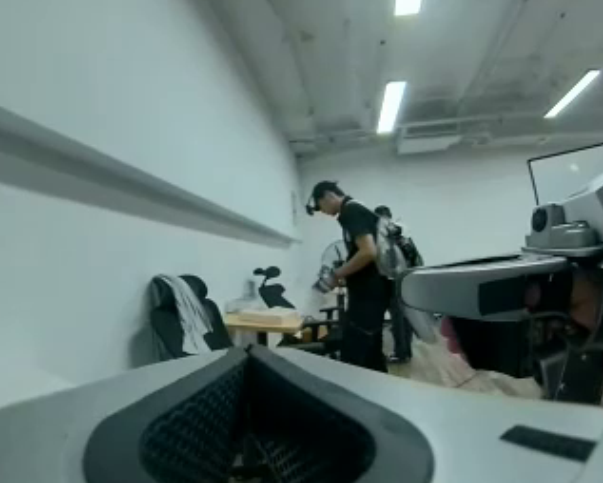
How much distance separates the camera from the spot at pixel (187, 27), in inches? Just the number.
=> 54
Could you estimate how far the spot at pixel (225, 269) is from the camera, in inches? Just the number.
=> 83
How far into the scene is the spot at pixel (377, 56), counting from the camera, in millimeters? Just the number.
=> 2820
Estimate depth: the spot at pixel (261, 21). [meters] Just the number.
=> 2.02
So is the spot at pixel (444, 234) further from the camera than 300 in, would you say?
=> Nope.
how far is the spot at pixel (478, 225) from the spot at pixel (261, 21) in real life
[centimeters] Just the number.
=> 405
